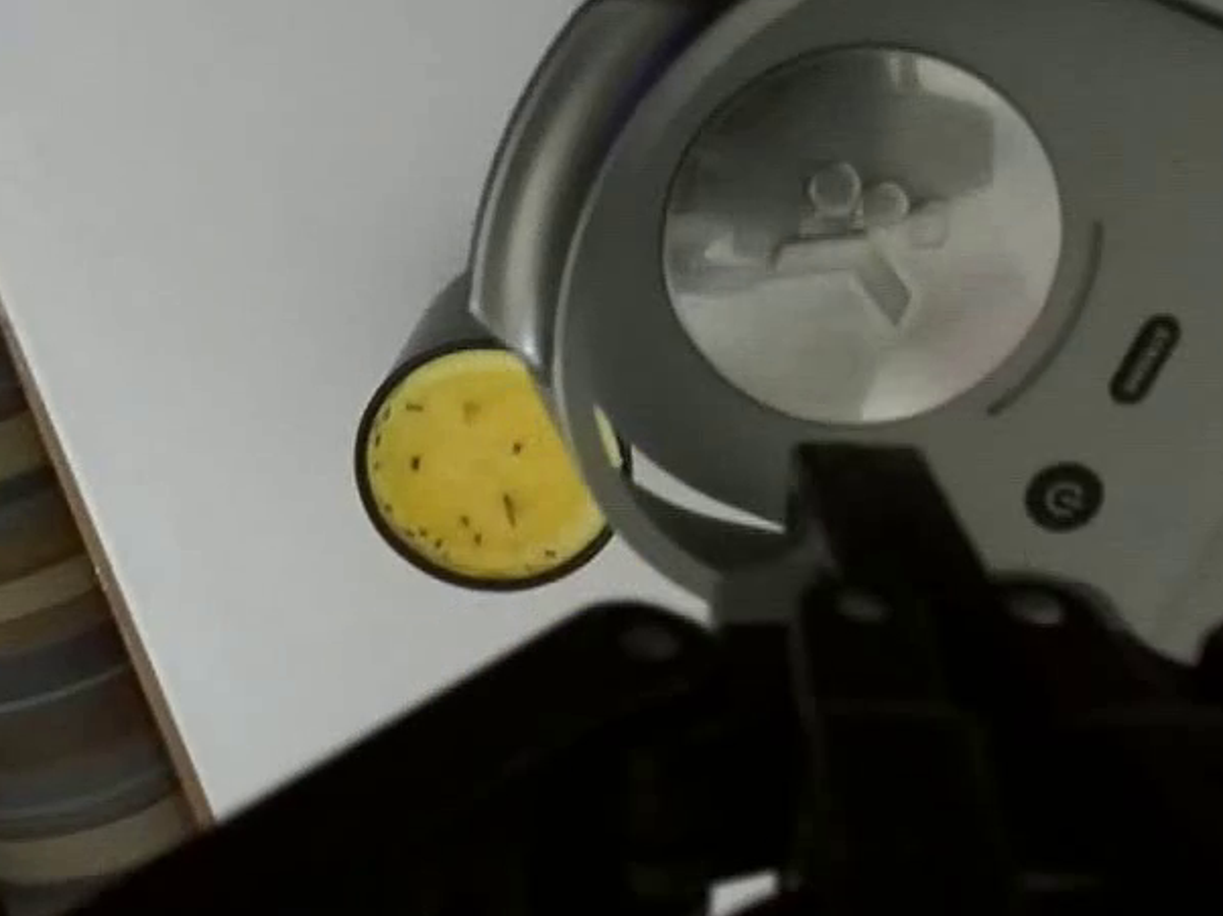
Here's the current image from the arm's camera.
the shiny round disc located at (870, 202) width, estimated: 6.0 centimetres
the shiny round disc located at (870, 202) camera depth: 22.5 centimetres
